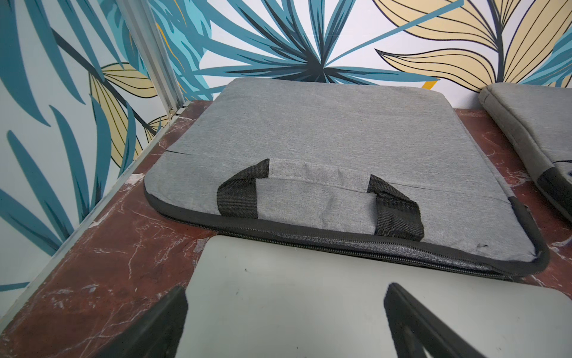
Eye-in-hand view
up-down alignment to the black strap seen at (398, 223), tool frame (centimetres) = down by 2.1
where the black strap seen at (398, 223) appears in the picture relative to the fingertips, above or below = above
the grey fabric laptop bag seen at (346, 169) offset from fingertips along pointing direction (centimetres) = 12.3
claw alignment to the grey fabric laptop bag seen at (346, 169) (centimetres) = right by 6.3, then up by 0.3
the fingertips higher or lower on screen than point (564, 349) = higher
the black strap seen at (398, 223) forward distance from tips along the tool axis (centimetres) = 7.5
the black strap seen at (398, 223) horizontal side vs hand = right
